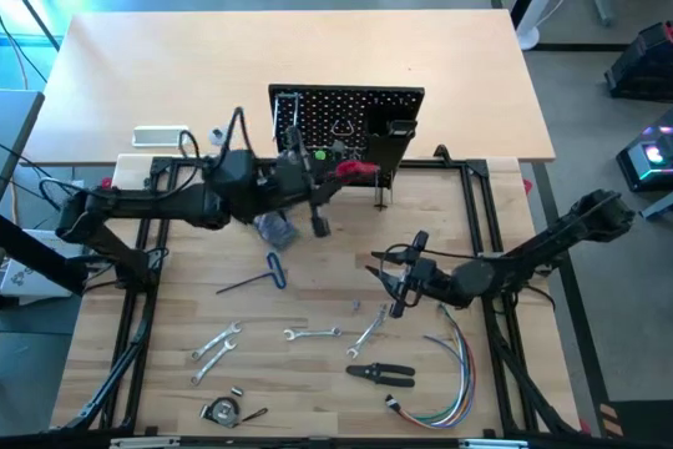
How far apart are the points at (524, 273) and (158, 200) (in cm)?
76.7
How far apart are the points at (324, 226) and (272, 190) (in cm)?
10.1
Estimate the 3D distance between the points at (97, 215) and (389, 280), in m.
0.534
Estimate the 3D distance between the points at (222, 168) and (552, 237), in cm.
59.0
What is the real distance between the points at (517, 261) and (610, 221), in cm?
16.6
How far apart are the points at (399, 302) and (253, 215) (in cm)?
32.8
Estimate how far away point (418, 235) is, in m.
0.796
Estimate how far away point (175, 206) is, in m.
0.646
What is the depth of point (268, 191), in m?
0.625
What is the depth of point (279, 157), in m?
0.576
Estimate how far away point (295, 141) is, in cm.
61.7
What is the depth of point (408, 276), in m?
0.785
